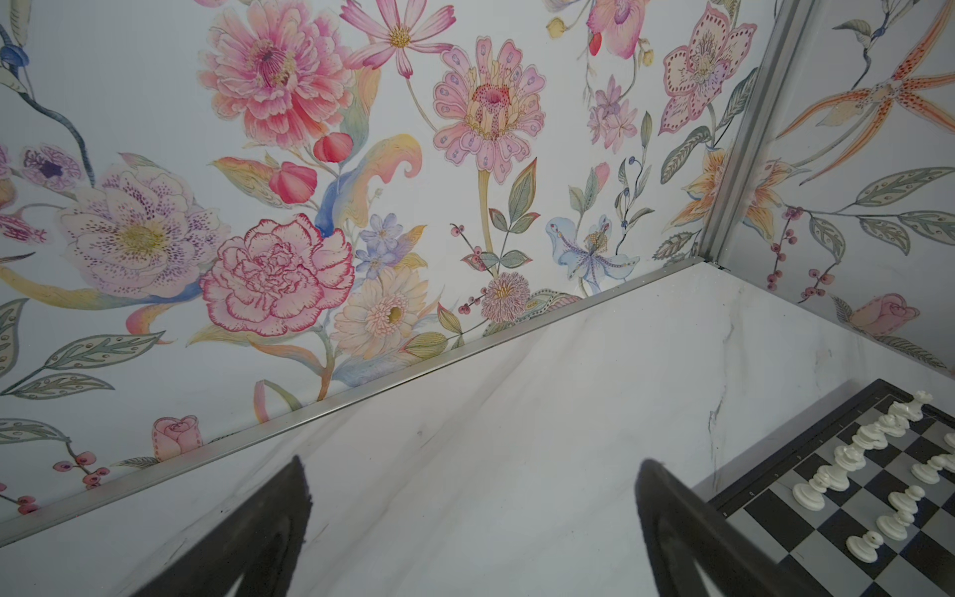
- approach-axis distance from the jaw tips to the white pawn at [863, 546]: 8.5 cm.
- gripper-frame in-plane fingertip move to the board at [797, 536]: 26.5 cm right; 20.1 cm down.
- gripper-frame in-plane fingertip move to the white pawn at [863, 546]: 30.5 cm right; 19.5 cm down.
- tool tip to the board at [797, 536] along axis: 9.5 cm.
